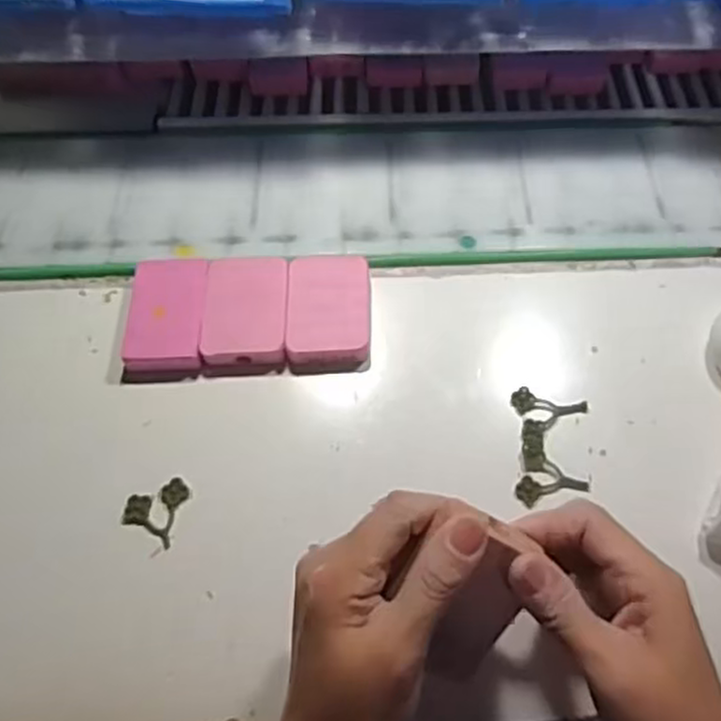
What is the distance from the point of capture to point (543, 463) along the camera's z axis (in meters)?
0.42

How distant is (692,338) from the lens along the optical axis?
0.46 metres

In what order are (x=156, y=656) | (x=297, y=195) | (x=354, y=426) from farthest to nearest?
(x=297, y=195), (x=354, y=426), (x=156, y=656)

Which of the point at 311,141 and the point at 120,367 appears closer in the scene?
the point at 120,367

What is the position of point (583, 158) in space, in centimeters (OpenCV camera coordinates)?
(16.3, -14.8, 50.2)

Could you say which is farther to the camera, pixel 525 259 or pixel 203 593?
pixel 525 259

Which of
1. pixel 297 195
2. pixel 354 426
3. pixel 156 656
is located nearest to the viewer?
pixel 156 656

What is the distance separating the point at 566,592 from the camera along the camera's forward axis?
0.32 metres

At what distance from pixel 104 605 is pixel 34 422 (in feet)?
0.38

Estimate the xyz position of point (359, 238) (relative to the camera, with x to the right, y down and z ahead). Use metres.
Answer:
(0.000, -0.084, 0.487)

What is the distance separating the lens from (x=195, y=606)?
40.8cm

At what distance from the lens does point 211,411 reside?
450mm

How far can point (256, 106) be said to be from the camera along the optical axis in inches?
21.92

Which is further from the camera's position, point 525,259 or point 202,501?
point 525,259

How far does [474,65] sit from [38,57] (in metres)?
0.31

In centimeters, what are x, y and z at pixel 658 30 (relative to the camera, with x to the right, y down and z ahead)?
(19.5, -21.5, 43.0)

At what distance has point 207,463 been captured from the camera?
43.5cm

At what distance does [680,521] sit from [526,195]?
0.23 m

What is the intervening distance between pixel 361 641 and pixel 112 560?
0.561 feet

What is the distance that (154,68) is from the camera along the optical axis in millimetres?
567

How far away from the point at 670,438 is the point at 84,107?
1.633 ft

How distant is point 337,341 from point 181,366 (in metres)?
0.09

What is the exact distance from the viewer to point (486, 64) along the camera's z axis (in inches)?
21.43
